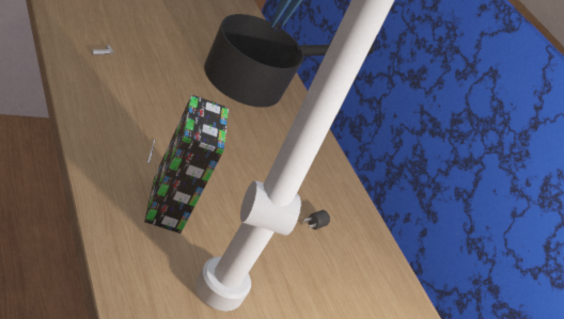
How far back from the lens is the pot at (261, 47)? In meters, please. No need to be exact.
about 1.39 m
How far are the plug at (317, 220) and the box at (187, 163) from each other? In meters, please. No need to be exact.
about 0.28 m
Find the depth of the box at (187, 163). In meters, please. No need to be exact.
about 0.89 m
how far away is the spot at pixel (111, 2) from the pot at (261, 47)
In meters, please. No need to be exact.
about 0.31 m
